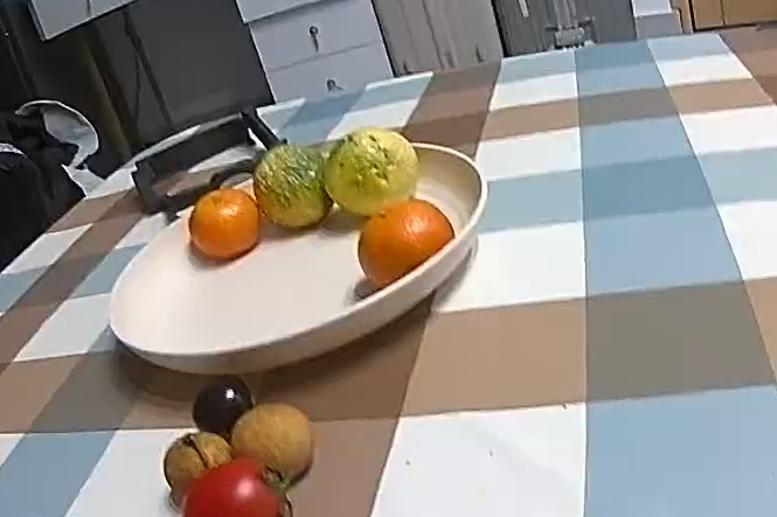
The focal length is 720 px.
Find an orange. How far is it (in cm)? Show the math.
Location: (409, 228)
Endpoints: (360, 264), (440, 211)
Apparent span = √((440 - 360)² + (264 - 211)²) = 96 px
Physical span ≈ 4.0 cm
Depth = focal length · physical span / apparent span = 720 · 4.0 / 96 = 30.0 cm
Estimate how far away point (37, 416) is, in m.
0.319
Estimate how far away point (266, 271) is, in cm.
36.8
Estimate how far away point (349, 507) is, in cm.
22.1
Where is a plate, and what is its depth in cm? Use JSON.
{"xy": [292, 301], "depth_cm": 33.5}
